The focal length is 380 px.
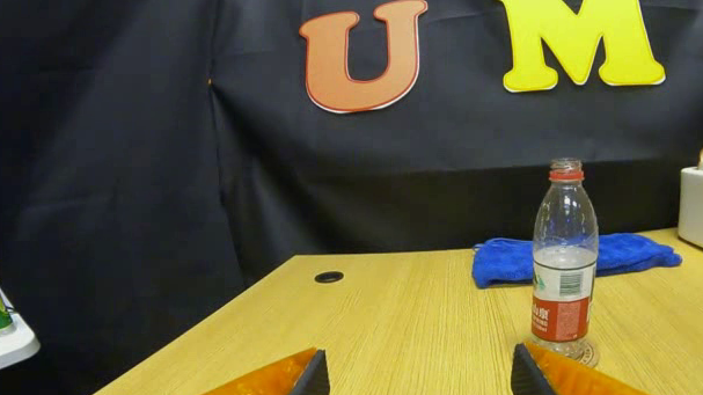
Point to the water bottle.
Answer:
[563,258]

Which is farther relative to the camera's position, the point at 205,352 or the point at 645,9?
the point at 645,9

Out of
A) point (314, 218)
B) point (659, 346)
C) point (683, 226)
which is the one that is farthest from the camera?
point (314, 218)

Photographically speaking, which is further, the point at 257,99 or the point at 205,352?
the point at 257,99

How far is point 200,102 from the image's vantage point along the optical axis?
2.613ft

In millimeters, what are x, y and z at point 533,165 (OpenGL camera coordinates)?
(338, 71, -630)

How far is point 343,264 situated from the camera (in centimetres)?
69.1

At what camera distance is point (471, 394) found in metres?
0.261

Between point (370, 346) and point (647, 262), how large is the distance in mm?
418

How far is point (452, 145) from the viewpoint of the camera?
2.217 ft

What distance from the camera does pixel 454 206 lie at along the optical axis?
27.61 inches

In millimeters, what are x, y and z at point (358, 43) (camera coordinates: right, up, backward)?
(2, 363, -712)

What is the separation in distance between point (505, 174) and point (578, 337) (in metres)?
0.445

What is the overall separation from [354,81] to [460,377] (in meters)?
0.635

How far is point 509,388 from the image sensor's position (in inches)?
10.08

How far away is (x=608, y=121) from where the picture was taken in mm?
569

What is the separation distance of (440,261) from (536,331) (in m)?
0.358

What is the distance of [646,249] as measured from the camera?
0.427m
